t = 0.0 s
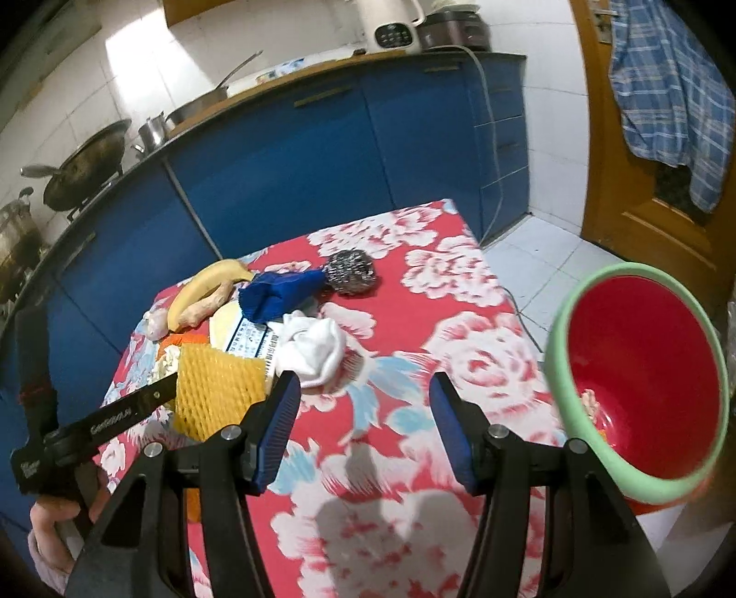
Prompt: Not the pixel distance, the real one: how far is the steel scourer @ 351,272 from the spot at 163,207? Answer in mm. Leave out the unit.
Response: 482

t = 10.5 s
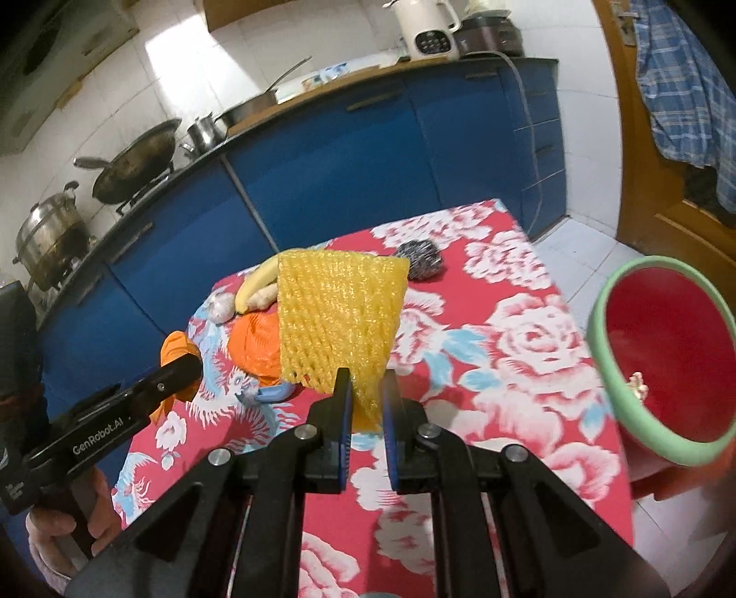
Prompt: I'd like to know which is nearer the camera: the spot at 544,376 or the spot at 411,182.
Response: spot at 544,376

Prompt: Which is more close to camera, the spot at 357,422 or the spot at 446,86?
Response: spot at 357,422

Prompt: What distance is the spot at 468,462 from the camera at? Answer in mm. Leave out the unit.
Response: 63

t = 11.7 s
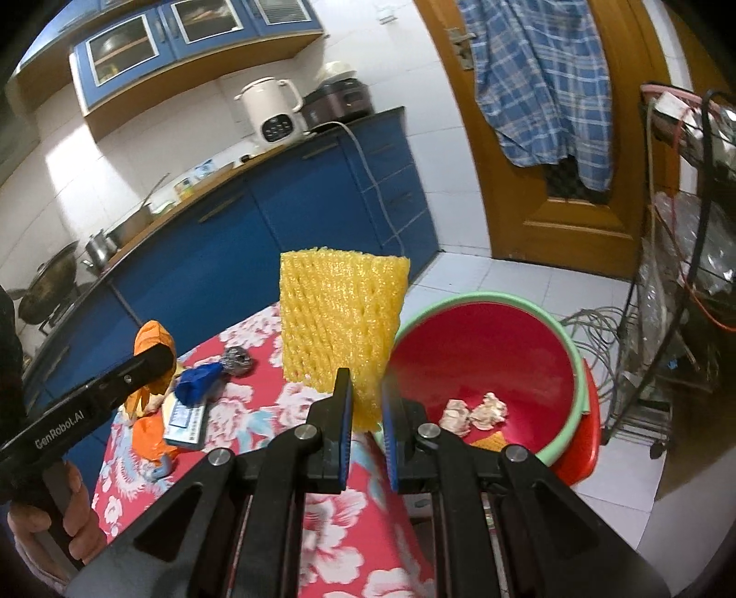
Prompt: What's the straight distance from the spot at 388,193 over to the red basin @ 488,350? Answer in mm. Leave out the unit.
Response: 889

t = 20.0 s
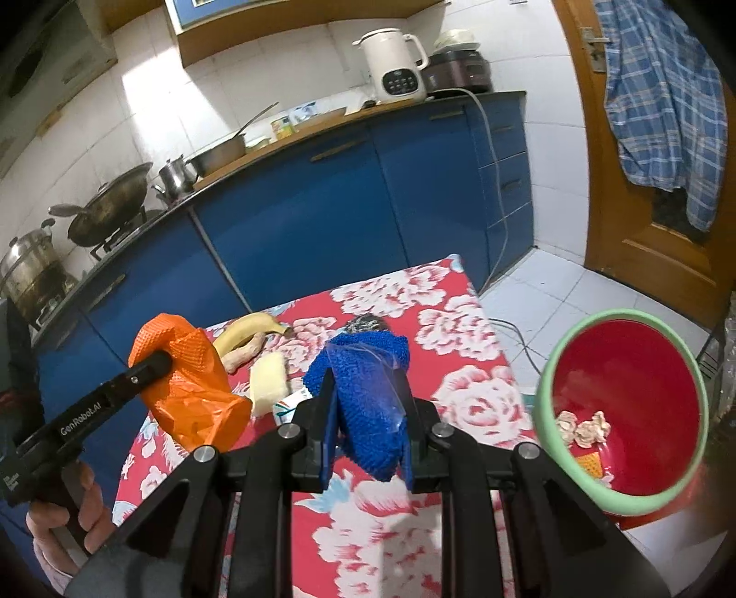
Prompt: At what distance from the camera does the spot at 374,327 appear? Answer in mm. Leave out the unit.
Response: 304

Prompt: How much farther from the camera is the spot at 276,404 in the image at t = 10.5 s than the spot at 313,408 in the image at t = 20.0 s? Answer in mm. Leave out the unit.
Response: 164

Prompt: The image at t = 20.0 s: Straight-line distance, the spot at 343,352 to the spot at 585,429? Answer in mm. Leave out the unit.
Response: 480

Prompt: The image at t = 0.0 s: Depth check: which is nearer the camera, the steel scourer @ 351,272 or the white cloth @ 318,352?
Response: white cloth

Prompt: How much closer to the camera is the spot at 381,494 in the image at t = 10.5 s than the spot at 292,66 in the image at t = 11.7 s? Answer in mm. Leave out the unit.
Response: 935

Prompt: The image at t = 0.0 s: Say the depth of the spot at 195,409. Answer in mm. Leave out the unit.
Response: 176

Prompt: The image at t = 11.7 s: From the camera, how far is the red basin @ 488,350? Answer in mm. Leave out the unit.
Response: 386

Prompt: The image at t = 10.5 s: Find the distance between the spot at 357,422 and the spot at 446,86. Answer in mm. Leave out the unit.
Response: 819

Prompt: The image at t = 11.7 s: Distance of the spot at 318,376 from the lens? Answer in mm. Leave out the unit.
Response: 140

